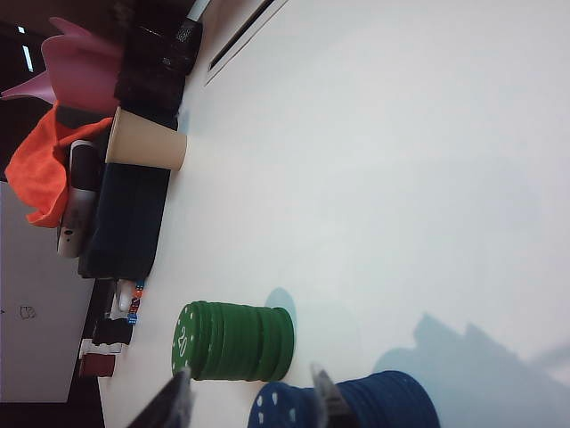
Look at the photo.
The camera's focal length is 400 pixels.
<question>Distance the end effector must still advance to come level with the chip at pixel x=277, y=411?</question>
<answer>9 mm from the fingertips.</answer>
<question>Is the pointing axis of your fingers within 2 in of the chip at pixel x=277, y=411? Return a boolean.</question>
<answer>True</answer>
